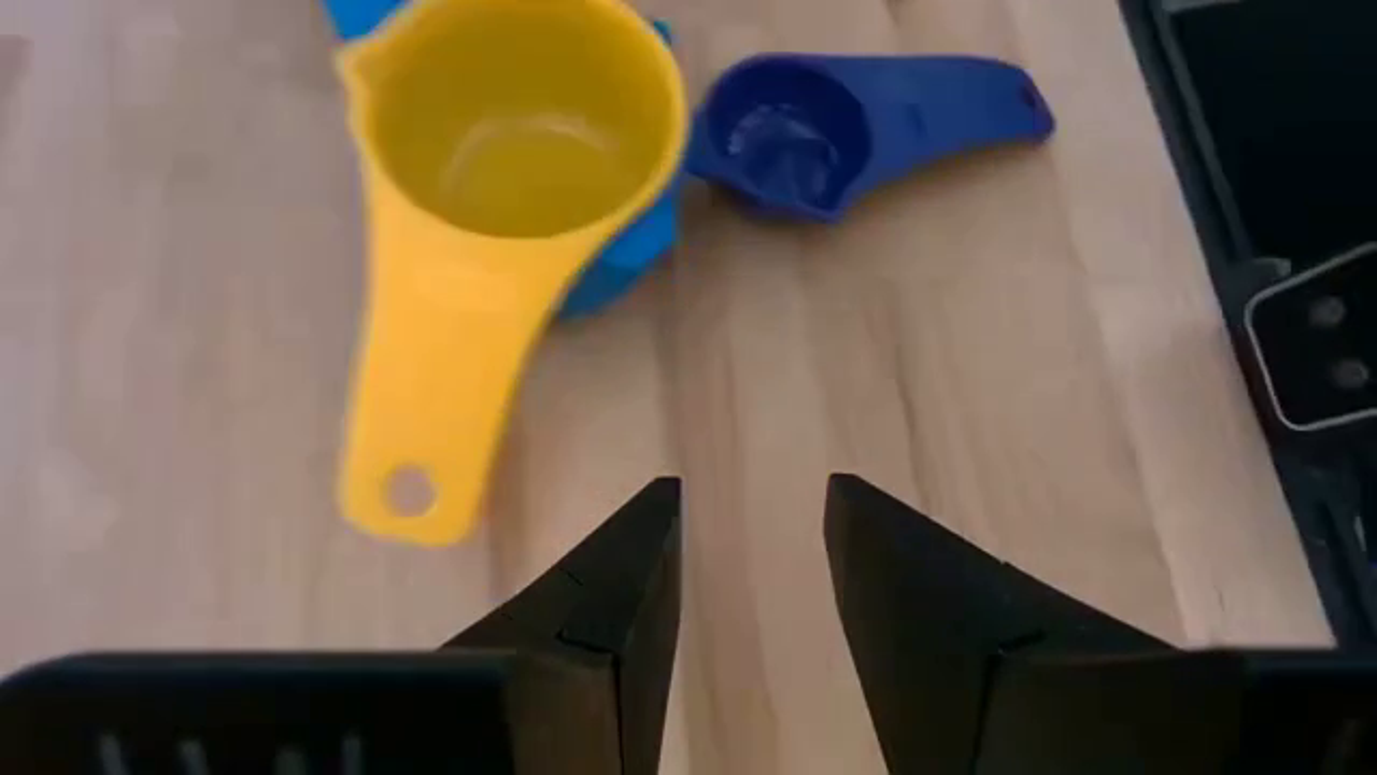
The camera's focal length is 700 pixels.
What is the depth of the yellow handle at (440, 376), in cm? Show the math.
Real span ≈ 6.5 cm
Endpoints: (398, 537), (478, 235)
Span in pixels = √((478 − 398)² + (537 − 235)²) = 312 px
Distance = focal length × real span / span in pixels = 700 × 6.5 / 312 = 14.6 cm
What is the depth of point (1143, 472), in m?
0.202
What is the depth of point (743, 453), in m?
0.194
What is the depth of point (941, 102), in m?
0.215
